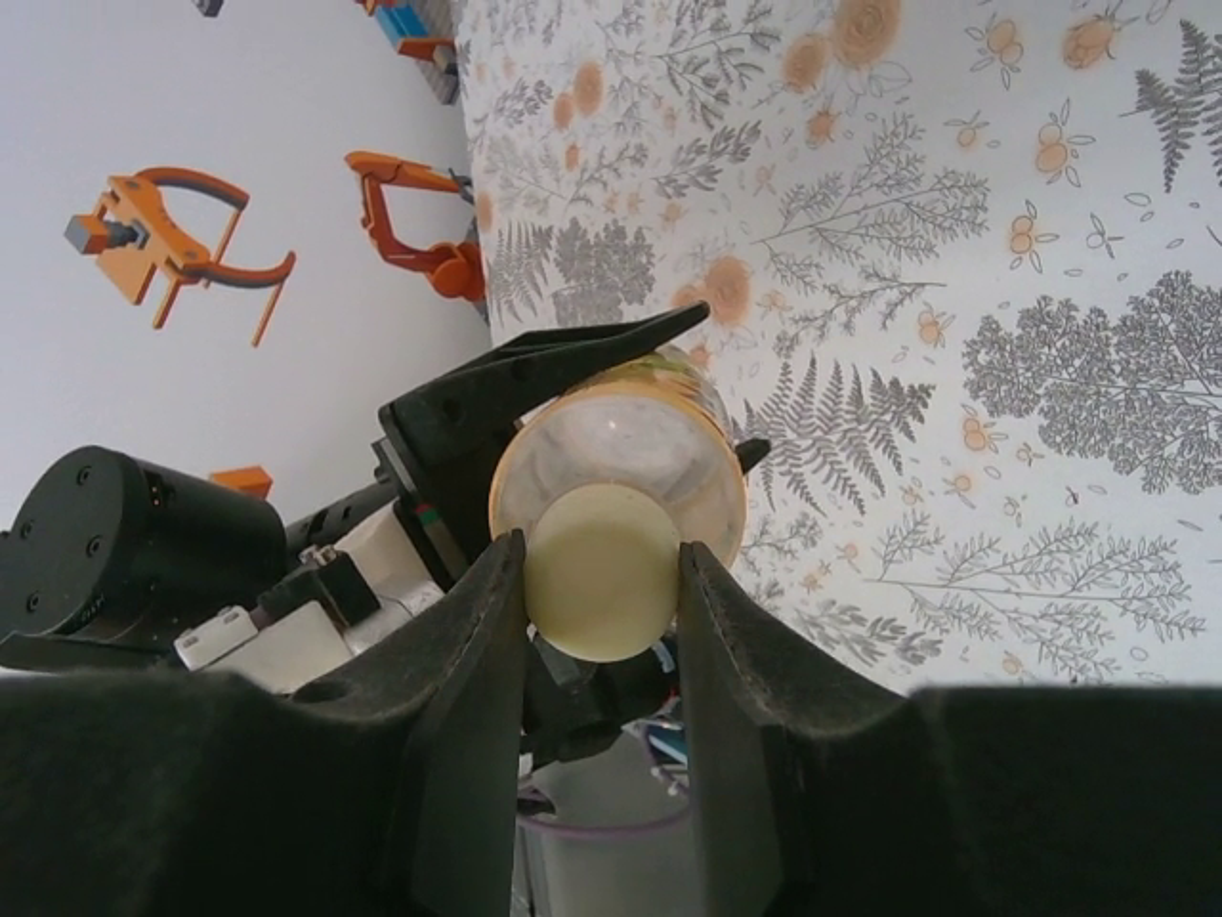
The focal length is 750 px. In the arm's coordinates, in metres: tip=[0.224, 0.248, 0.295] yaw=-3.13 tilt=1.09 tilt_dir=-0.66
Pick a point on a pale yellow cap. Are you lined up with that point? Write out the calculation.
Pale yellow cap: pixel (604, 543)
Spot straight below the gripper: (733, 518)
Offset right in the picture ≈ 0.009 m (measured parallel to the ground, though from here the point appears left of the landing spot)
Offset up in the picture ≈ 0.007 m (measured parallel to the ground, though from here the point appears below the landing spot)
Picture right, in the arm's axes = (cos(yaw), sin(yaw)) = (cos(-3.13), sin(-3.13)) = (-1.000, -0.012)
Picture up, in the arm's axes = (-sin(yaw), cos(yaw)) = (0.012, -1.000)
Move = offset right × picture right + offset up × picture up = 0.009 × (-1.000, -0.012) + 0.007 × (0.012, -1.000) = (-0.009, -0.007) m
Target = tip + move = (0.224, 0.248) + (-0.009, -0.007) = (0.215, 0.241) m
Length of the move = √((-0.009)² + (-0.007)²) = 0.011 m
Lined up (within 0.02 m)? 0.011 < 0.02, so yes
